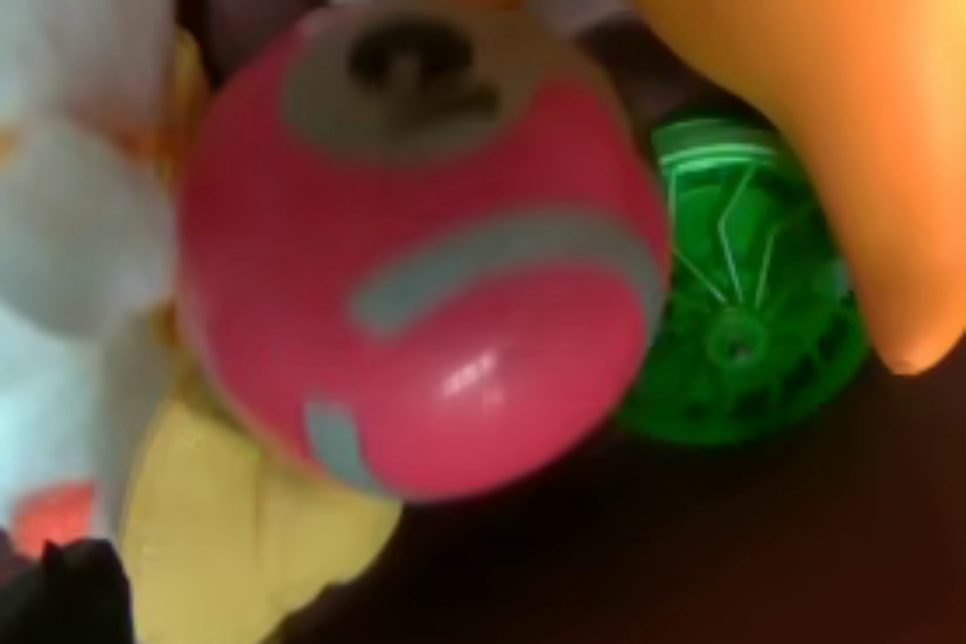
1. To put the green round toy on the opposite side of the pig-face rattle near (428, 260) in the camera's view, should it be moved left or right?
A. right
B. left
B
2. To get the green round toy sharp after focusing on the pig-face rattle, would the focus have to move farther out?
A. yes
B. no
A
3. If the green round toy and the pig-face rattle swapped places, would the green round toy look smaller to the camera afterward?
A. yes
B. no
B
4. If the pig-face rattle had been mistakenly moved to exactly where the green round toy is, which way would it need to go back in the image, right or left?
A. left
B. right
A
